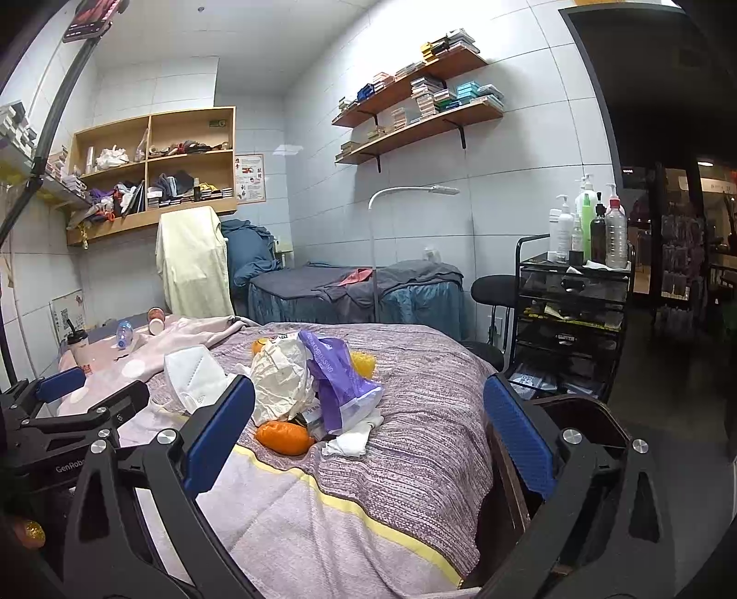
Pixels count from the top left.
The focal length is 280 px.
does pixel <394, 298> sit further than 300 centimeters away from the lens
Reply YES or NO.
NO
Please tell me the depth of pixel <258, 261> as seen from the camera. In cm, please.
Approximately 244.5 centimeters.
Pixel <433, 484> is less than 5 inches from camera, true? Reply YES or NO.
NO
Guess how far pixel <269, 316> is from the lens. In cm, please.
Pixel <269, 316> sits about 177.9 centimeters away.
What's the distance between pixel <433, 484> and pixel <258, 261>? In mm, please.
About 2530 millimeters, straight-line.
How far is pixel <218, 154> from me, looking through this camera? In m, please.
I'd say 1.717 meters.
